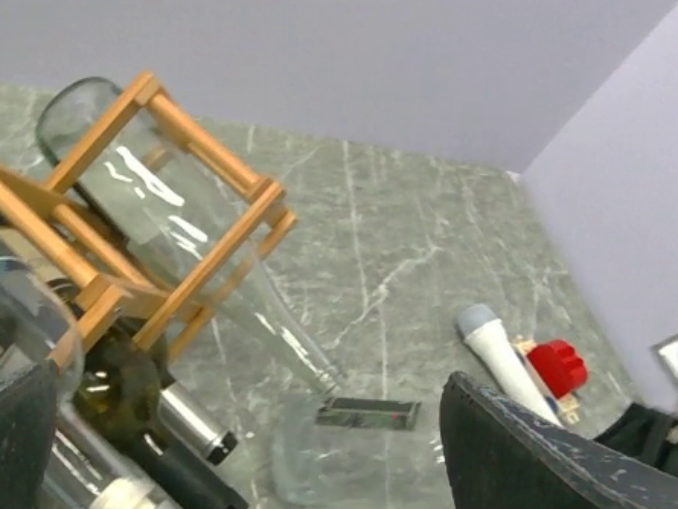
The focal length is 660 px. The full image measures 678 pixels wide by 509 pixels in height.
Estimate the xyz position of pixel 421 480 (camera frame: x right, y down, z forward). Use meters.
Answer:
(0.081, 0.225, 0.650)

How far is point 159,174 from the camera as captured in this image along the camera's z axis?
0.48 metres

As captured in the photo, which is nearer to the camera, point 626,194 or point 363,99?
point 363,99

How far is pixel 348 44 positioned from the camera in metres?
0.85

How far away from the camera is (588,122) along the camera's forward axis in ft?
3.54

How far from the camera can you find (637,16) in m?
0.97

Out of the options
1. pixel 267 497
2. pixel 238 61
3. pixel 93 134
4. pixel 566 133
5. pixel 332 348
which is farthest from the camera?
pixel 566 133

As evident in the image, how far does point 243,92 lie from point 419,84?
251mm

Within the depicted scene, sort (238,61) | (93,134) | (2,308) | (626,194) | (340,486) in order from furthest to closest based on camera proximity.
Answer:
(626,194) > (238,61) > (340,486) > (93,134) > (2,308)

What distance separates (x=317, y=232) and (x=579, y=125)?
0.52 m

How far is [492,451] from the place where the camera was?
4.52 inches

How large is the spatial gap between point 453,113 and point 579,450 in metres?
0.95

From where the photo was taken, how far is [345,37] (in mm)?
845

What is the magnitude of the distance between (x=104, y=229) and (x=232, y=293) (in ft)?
0.35

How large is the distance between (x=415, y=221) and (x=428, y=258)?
0.07 m

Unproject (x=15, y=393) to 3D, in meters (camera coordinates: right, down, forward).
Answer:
(-0.062, 0.027, 0.119)

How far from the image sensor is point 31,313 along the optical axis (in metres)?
0.27

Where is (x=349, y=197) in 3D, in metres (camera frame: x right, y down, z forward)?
(0.012, -0.076, 0.899)

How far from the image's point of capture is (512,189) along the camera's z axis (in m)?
1.12

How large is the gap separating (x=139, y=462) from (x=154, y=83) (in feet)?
0.84

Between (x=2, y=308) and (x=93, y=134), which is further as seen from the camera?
(x=93, y=134)

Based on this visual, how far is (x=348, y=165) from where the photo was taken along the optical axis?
946 mm

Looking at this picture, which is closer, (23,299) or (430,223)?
(23,299)
